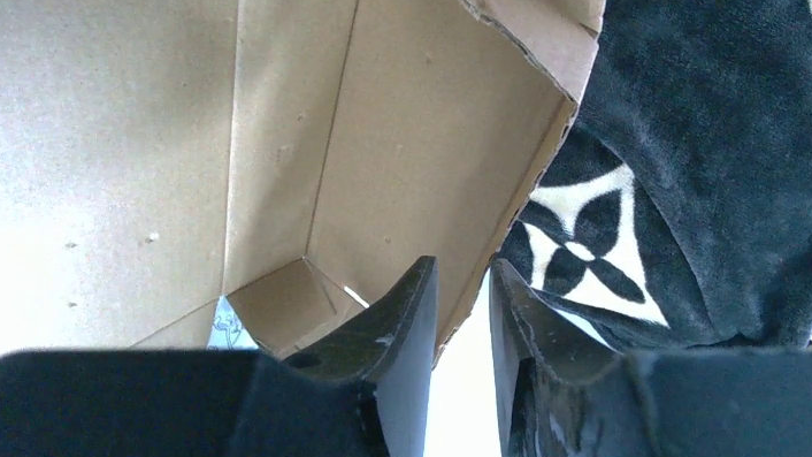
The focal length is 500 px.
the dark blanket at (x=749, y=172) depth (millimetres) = 314
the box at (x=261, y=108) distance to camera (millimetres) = 178
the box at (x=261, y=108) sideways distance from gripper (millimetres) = left by 75
